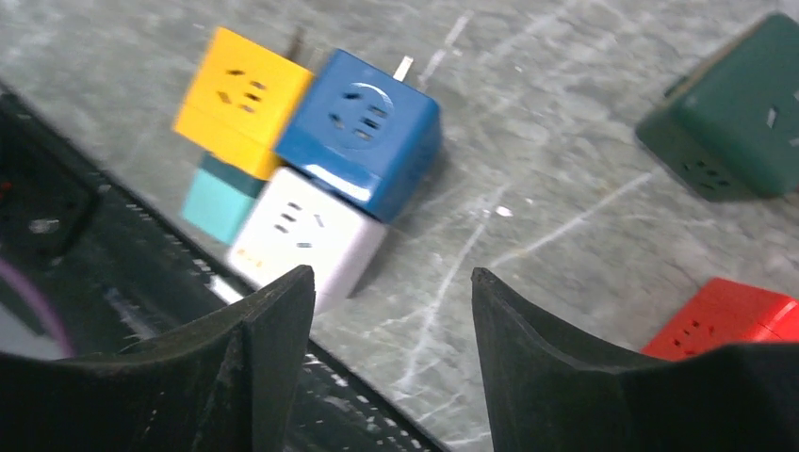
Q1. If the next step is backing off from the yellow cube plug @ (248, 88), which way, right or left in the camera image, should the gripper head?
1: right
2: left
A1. 1

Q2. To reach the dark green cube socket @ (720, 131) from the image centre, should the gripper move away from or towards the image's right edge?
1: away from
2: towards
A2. 2

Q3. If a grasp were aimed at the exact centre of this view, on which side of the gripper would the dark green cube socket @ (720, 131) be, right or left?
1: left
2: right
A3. 2

